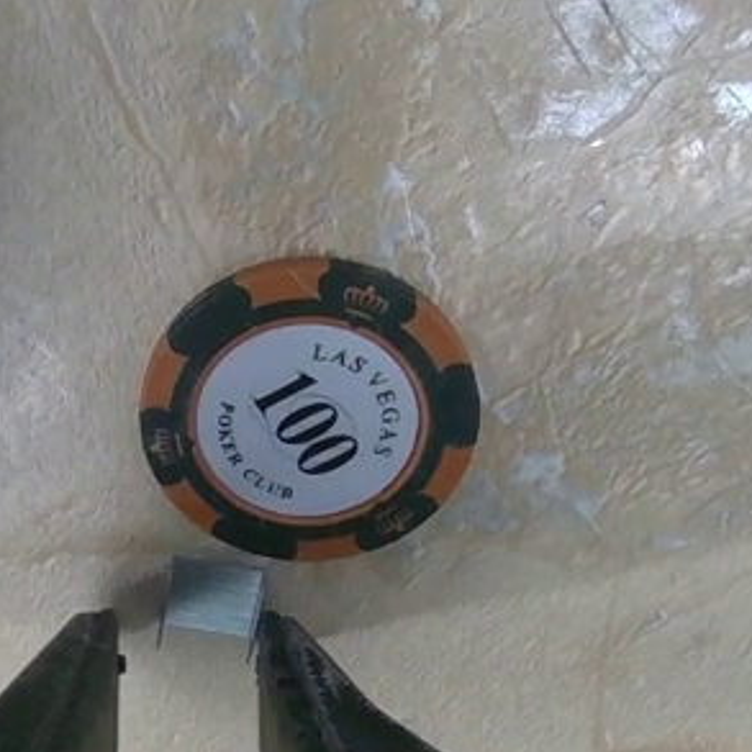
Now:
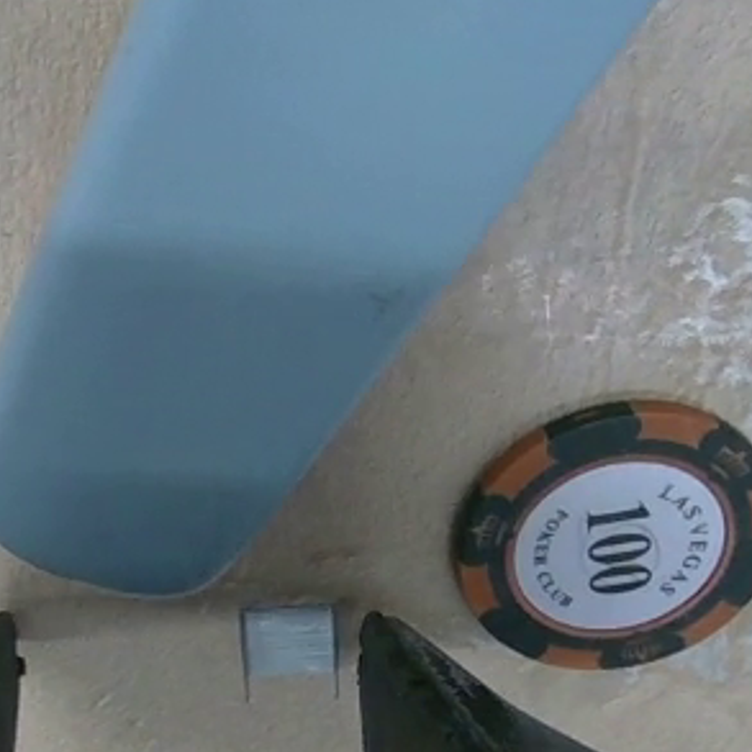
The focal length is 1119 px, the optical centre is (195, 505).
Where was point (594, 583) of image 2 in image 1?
[304, 467]
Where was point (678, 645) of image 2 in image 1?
[431, 506]
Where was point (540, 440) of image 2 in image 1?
[163, 340]
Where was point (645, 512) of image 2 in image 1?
[309, 379]
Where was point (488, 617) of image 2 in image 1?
[220, 529]
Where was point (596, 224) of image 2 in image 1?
[99, 111]
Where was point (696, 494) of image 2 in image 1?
[351, 344]
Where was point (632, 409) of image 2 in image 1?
[234, 281]
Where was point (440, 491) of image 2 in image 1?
[113, 419]
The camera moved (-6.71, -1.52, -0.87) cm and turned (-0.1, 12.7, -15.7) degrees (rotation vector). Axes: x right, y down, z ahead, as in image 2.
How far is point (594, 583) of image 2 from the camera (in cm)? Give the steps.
Match in image 1: (304, 467)
Lens distortion: small
With the camera's turn undone = (304, 467) rotated by (0.1, -12.7, 15.7) degrees = (65, 462)
Parallax in x = 65 - 594 = -529 px
Pixels from centre = 65 - 195 = -130 px
Depth = (focal length * move right - pixels from centre * move ahead) / parallax = (1119 * (-6.71) - (-130) * (-0.87)) / (-529) = (-7508.49 - 113.1) / (-529) = -7621.59 / (-529) = 14.4 cm
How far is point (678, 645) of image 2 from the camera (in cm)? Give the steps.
Match in image 1: (431, 506)
Lens distortion: small
With the camera's turn undone = (431, 506) rotated by (0.1, -12.7, 15.7) degrees = (174, 533)
Parallax in x = 174 - 678 = -504 px
Pixels from centre = 174 - 195 = -21 px
Depth = (focal length * move right - pixels from centre * move ahead) / parallax = (1119 * (-6.71) - (-21) * (-0.87)) / (-504) = (-7508.49 - 18.27) / (-504) = -7526.76 / (-504) = 14.9 cm
